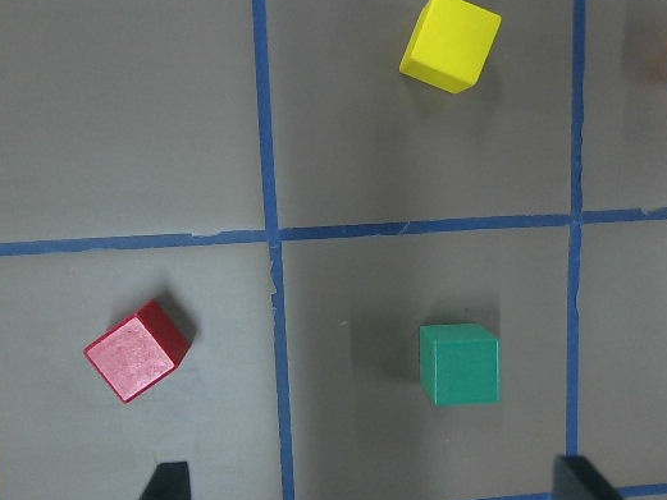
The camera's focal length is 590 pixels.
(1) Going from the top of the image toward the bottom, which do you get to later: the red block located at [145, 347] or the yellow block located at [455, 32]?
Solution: the red block
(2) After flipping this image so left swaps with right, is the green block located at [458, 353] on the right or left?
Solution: left
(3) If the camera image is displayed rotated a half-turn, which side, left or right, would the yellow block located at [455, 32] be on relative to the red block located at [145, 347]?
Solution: left
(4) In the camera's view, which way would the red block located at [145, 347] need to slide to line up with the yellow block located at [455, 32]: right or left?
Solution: right
